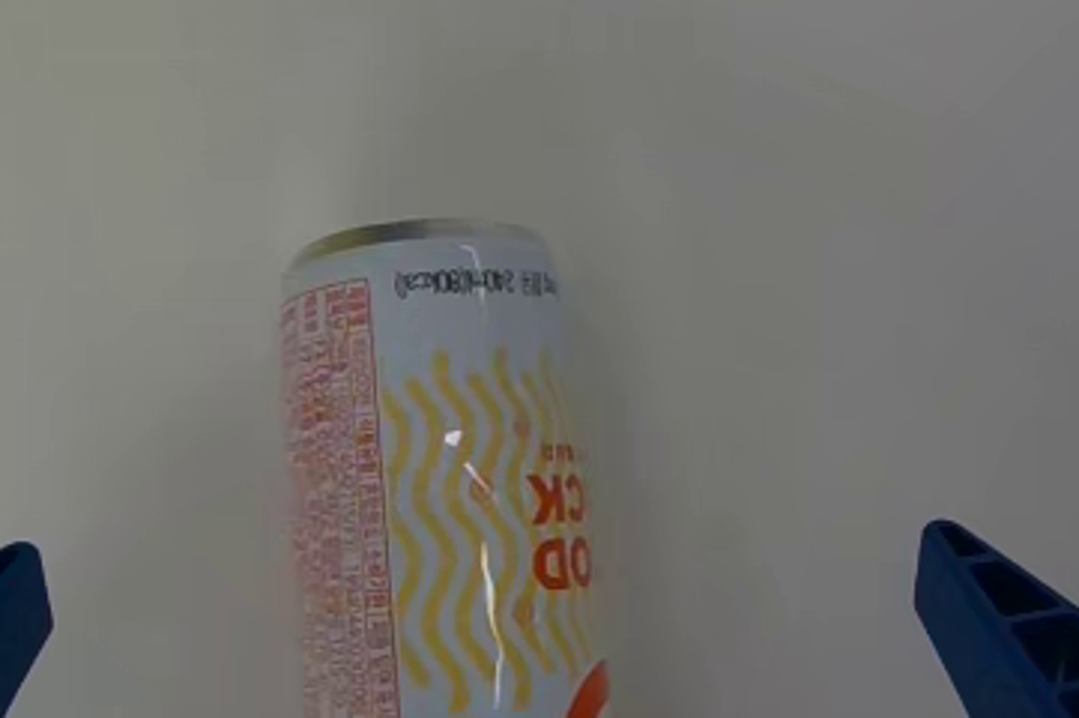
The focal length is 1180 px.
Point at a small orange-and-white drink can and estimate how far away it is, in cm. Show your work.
Position in the image: (461, 662)
Endpoints: (304, 678), (602, 660)
Span in pixels = sqrt((602 - 304)**2 + (678 - 660)**2) = 299 px
Real span ~ 4.9 cm
Distance = focal length * real span / span in pixels = 1180 * 4.9 / 299 = 19.3 cm
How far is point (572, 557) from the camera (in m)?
0.19
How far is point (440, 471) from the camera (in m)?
0.19
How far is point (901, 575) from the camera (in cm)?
21.5
